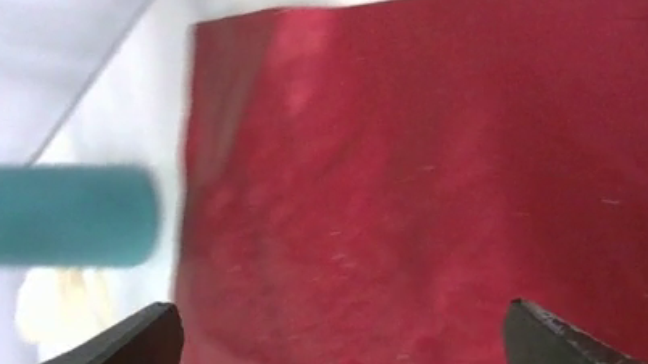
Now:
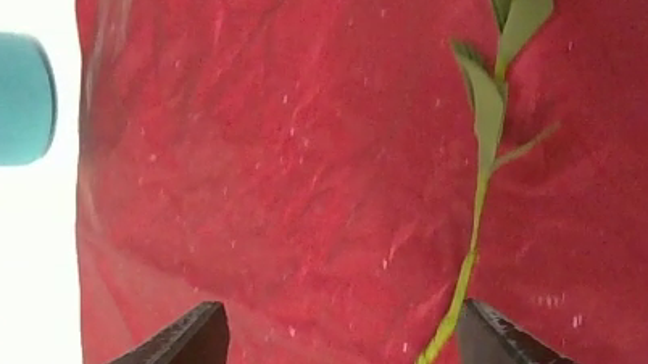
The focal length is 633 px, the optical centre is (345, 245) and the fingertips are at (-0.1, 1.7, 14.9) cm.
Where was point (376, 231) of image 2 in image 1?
[397, 332]
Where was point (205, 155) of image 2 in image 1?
[274, 269]
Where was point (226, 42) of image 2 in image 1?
[292, 190]
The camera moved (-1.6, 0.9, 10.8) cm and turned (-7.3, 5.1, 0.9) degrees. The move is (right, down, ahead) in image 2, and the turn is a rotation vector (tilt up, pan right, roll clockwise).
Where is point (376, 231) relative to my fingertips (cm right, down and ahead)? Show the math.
Same point in image 1: (397, 332)
Lens distortion: small
Corrected for the turn = (397, 332) rotated by (7.3, -5.1, -0.9) degrees = (341, 250)
Parallax in x = 341 - 376 = -35 px
Pixels from centre = 341 - 345 = -4 px
Depth = (focal length * move right - pixels from centre * move ahead) / parallax = (633 * (-1.6) - (-4) * 10.8) / (-35) = (-1012.8 - (-43.2)) / (-35) = -969.6 / (-35) = 27.7 cm
Right of the camera = (x - centre x) * depth / focal length = (376 - 345) * 27.7 / 633 = 1.4 cm
Down from the camera = (y - centre y) * depth / focal length = (231 - 245) * 27.7 / 633 = -0.6 cm
From the fingertips = (right, down, depth) - fingertips = (1.4, -0.6, 27.7) - (-0.1, 1.7, 14.9) = (1.5, -2.3, 12.8) cm
Would closing now pinch that exact spot? no
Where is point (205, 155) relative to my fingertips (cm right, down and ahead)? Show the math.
Same point in image 1: (274, 269)
Lens distortion: small
Corrected for the turn = (274, 269) rotated by (7.3, -5.1, -0.9) degrees = (216, 189)
Parallax in y = 189 - 155 = 34 px
Pixels from centre = 189 - 245 = -56 px
Depth = (focal length * move down - pixels from centre * move ahead) / parallax = (633 * 0.9 - (-56) * 10.8) / 34 = (569.7 - (-604.8)) / 34 = 1174.5 / 34 = 34.5 cm
Right of the camera = (x - centre x) * depth / focal length = (205 - 345) * 34.5 / 633 = -7.6 cm
Down from the camera = (y - centre y) * depth / focal length = (155 - 245) * 34.5 / 633 = -4.9 cm
From the fingertips = (right, down, depth) - fingertips = (-7.6, -4.9, 34.5) - (-0.1, 1.7, 14.9) = (-7.5, -6.6, 19.6) cm
Would closing now pinch that exact spot? no
